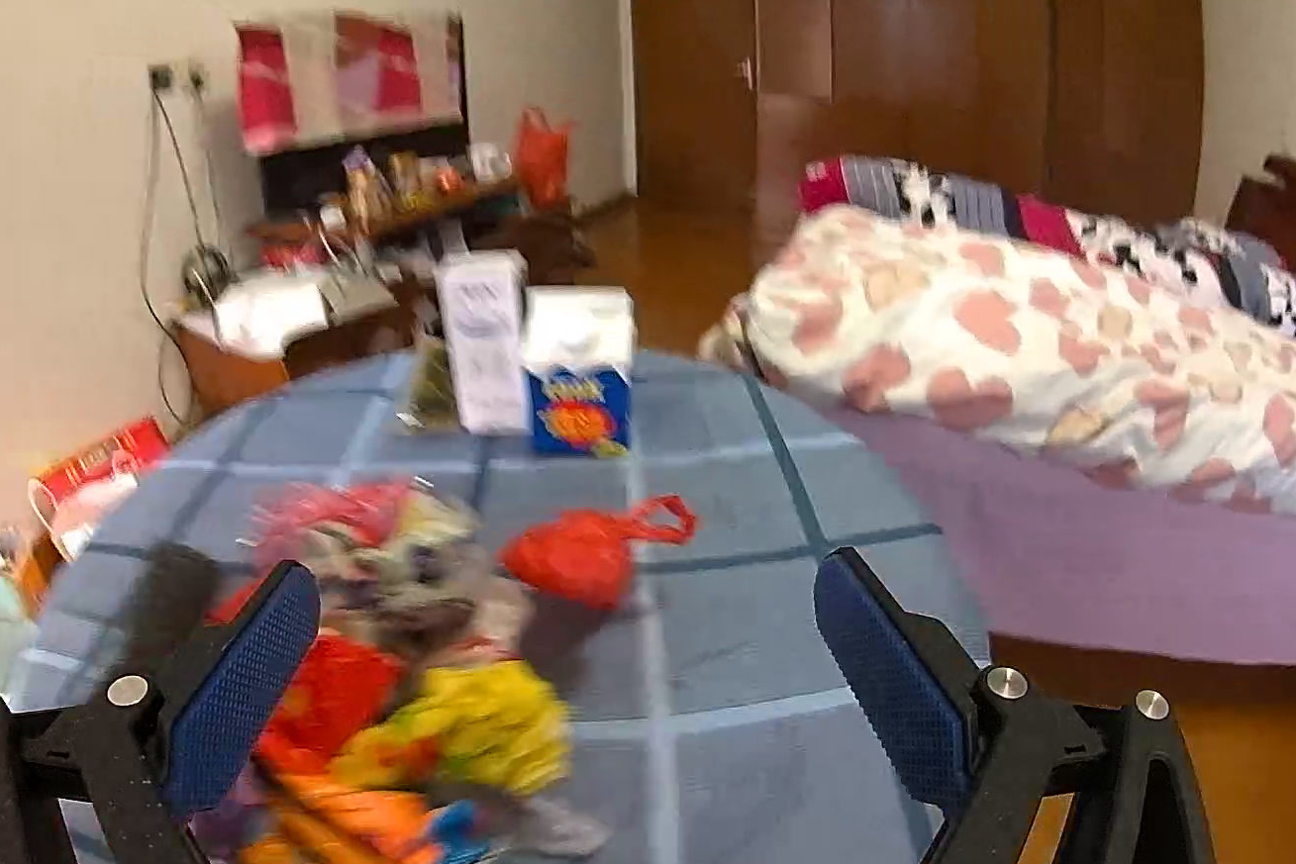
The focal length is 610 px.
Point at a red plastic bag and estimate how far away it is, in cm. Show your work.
Pixel: (576, 558)
Edge pixels: (593, 510), (610, 609)
Span in pixels = sqrt((610 - 593)**2 + (609 - 510)**2) = 100 px
Real span ~ 4.7 cm
Depth = focal length * real span / span in pixels = 610 * 4.7 / 100 = 28.7 cm
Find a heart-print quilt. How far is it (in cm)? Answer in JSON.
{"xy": [1033, 348], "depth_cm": 61.2}
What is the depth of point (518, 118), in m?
2.74
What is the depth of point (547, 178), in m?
2.04
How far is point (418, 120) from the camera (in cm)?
181.9
